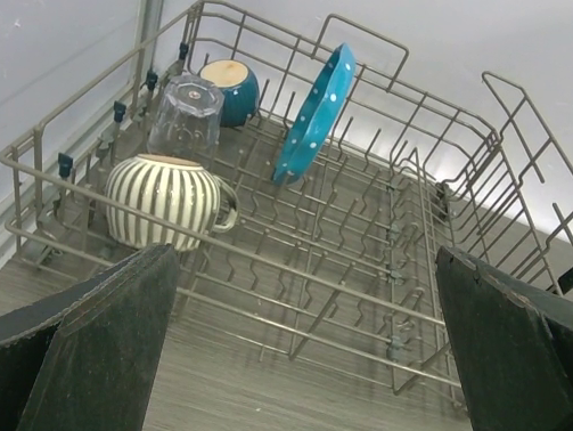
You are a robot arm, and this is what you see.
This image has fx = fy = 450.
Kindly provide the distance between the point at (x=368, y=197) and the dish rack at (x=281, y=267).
15.6 in
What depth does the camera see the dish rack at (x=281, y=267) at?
12.9 in
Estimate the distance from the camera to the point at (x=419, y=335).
21.1 in
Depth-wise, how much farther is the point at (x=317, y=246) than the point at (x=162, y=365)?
5.9 in
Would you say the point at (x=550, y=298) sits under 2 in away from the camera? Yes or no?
No
